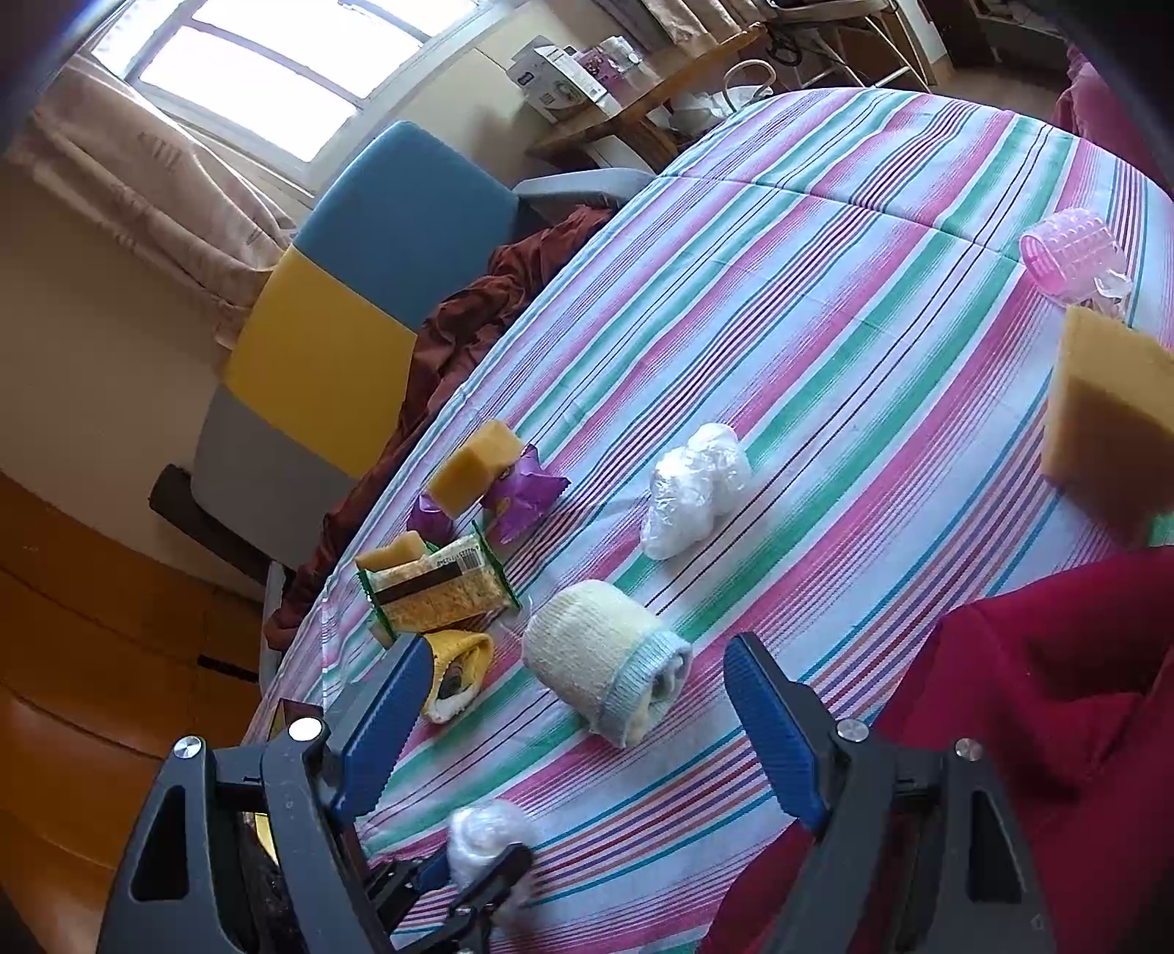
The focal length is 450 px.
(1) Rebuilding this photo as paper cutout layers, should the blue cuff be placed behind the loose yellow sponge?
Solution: no
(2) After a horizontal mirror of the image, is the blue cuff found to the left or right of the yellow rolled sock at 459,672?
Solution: left
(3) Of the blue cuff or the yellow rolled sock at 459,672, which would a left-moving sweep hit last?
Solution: the yellow rolled sock
